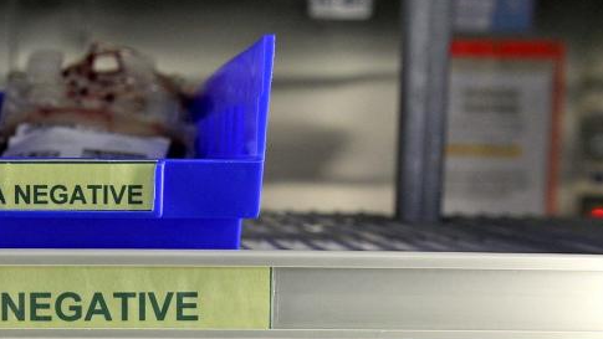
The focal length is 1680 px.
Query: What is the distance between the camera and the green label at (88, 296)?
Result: roughly 74.5cm
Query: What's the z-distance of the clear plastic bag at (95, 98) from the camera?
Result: roughly 96.6cm
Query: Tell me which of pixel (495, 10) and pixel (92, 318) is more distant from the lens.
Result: pixel (495, 10)
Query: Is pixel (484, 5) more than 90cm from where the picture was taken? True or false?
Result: true
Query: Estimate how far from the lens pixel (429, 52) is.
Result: roughly 110.2cm
